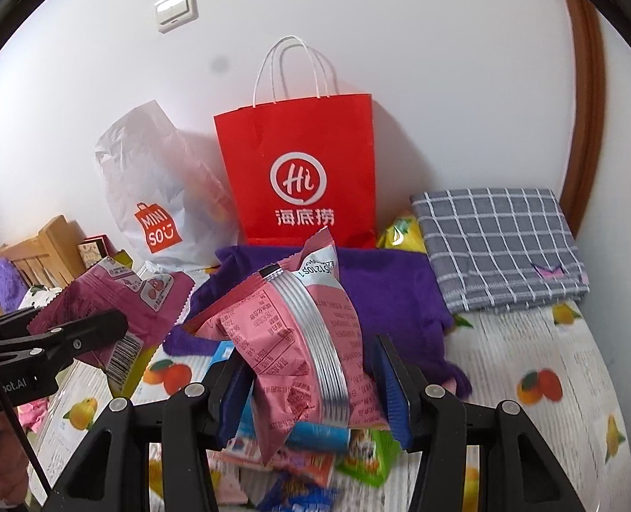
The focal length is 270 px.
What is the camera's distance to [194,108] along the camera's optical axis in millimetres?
427

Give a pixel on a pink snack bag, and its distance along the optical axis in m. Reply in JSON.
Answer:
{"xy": [301, 345], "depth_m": 0.085}

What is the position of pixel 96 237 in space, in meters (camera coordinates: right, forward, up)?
(-0.715, 0.663, 0.074)

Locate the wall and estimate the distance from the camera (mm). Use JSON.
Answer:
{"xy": [411, 84], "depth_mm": 366}

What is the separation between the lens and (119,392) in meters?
0.11

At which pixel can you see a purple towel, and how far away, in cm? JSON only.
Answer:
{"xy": [388, 297], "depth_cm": 38.0}

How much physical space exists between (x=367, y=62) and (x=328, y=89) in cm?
8.3

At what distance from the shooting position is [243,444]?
0.20 meters

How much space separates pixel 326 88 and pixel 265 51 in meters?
0.13

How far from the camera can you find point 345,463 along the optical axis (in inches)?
7.81

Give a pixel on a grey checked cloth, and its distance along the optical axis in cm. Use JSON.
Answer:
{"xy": [501, 245], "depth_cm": 38.1}

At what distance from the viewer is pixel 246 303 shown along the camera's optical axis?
96 mm

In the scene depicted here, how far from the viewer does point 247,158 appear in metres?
0.38

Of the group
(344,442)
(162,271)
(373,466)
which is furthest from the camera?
(162,271)

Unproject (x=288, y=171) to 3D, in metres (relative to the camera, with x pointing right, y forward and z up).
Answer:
(-0.040, 0.379, 0.124)

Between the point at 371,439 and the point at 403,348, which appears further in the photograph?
the point at 403,348

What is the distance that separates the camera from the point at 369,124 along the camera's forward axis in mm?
326

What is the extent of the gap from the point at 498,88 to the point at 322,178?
37.8cm

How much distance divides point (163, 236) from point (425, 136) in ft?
1.66

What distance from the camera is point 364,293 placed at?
391 mm

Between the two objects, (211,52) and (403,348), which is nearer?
(403,348)
